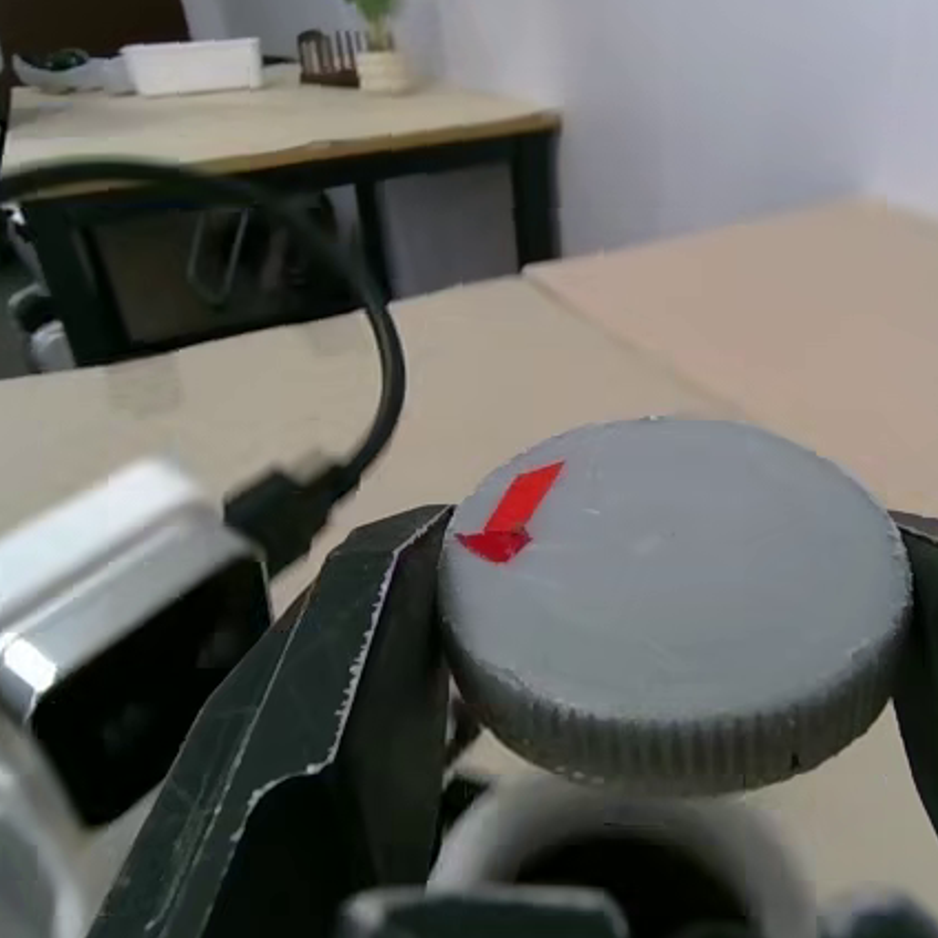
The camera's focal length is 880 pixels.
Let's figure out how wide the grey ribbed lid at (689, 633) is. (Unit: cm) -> The grey ribbed lid at (689, 633): about 4.5 centimetres.
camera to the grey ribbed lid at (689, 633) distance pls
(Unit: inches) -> 3.2 inches or so.
